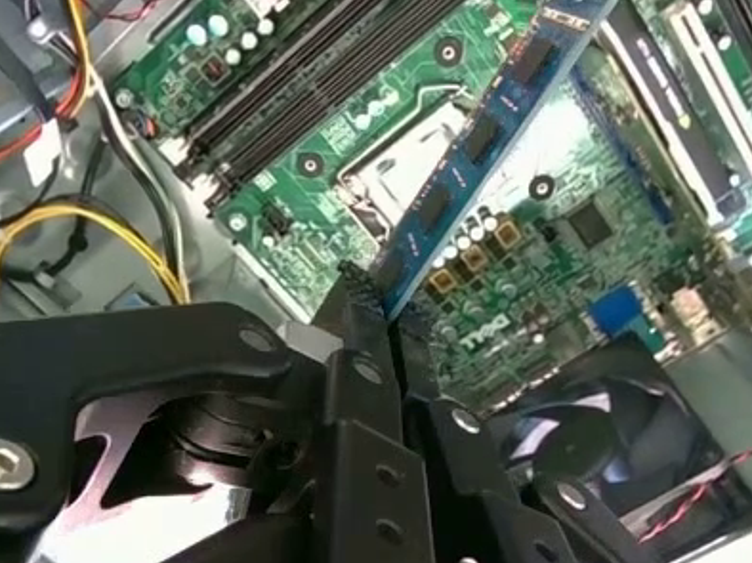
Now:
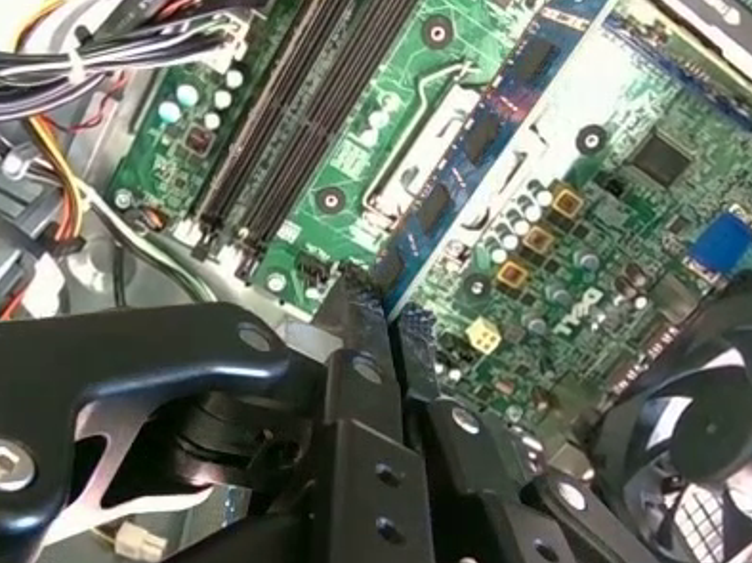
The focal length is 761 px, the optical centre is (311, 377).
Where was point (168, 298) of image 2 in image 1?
[136, 209]
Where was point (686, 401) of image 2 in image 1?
[553, 425]
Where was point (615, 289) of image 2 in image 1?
[521, 321]
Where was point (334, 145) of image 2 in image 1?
[330, 118]
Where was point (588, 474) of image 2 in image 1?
hidden
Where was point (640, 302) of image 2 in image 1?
[538, 338]
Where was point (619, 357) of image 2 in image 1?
[505, 381]
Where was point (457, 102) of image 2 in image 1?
[445, 117]
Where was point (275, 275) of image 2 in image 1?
[239, 215]
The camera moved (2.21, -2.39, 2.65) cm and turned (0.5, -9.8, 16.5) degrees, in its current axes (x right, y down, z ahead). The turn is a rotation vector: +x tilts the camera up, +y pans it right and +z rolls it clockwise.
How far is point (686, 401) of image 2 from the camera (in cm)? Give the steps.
Same point in image 1: (553, 425)
Lens distortion: small
With the camera's turn undone = (553, 425) rotated by (-0.5, 9.8, -16.5) degrees = (710, 340)
Shift in y = 340 − 401 = -61 px
Pixels from centre = 340 − 377 = -37 px
Depth = (focal length × move down − pixels from centre × move ahead) / shift = (761 × (-2.39) − (-37) × 2.65) / (-61) = (-1818.79 − (-98.05)) / (-61) = -1720.74 / (-61) = 28.2 cm
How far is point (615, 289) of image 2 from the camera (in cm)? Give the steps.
Same point in image 1: (521, 321)
Lens distortion: small
With the camera's turn undone = (521, 321) rotated by (-0.5, 9.8, -16.5) degrees = (641, 244)
Shift in y = 244 − 289 = -45 px
Pixels from centre = 244 − 377 = -133 px
Depth = (focal length × move down − pixels from centre × move ahead) / shift = (761 × (-2.39) − (-133) × 2.65) / (-45) = (-1818.79 − (-352.45)) / (-45) = -1466.34 / (-45) = 32.6 cm
